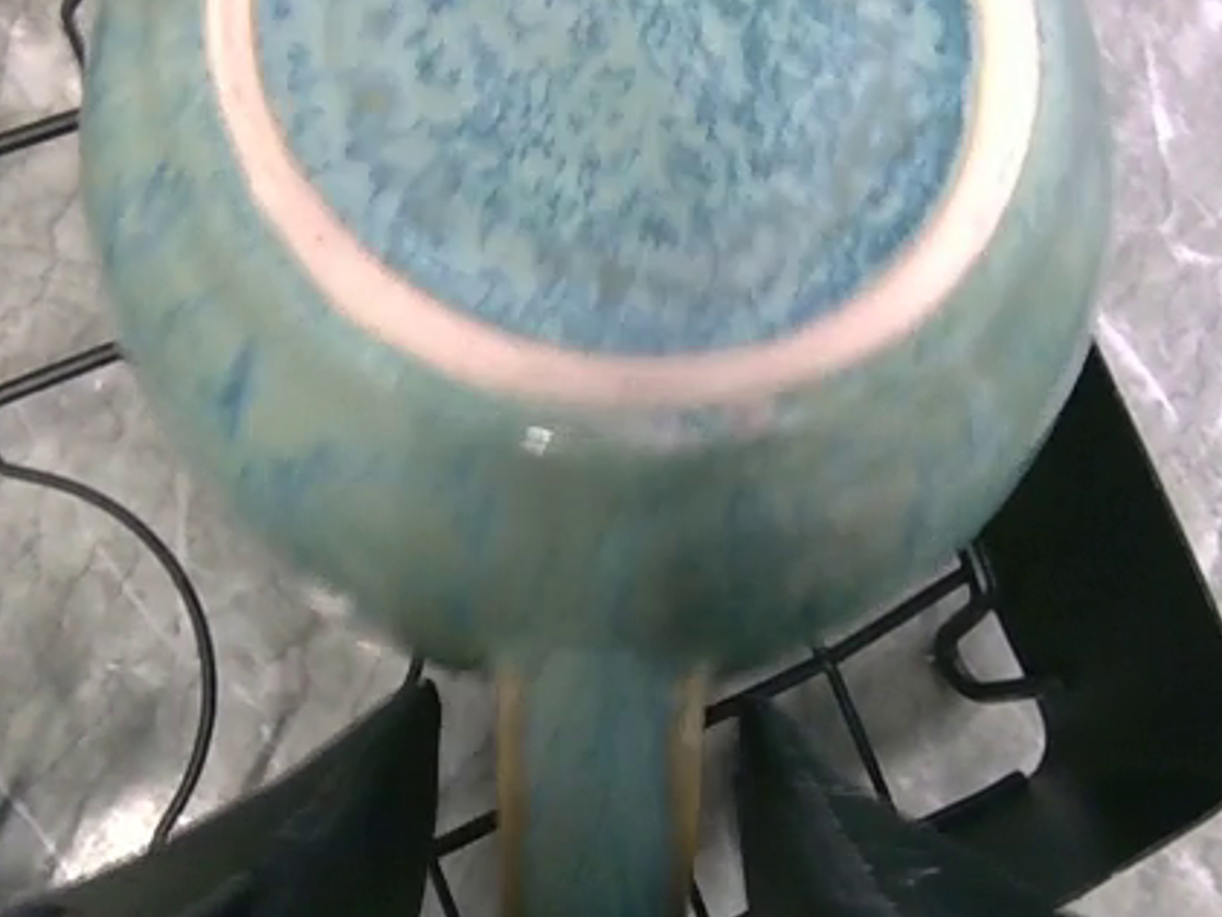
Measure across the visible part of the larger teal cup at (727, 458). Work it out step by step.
True size ~ 8.1 cm
Edges: (184, 458), (1031, 458)
Apparent size = 1031 - 184 = 847 px
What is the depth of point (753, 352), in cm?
9.5
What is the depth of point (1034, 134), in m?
0.102
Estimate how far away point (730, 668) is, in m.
0.109
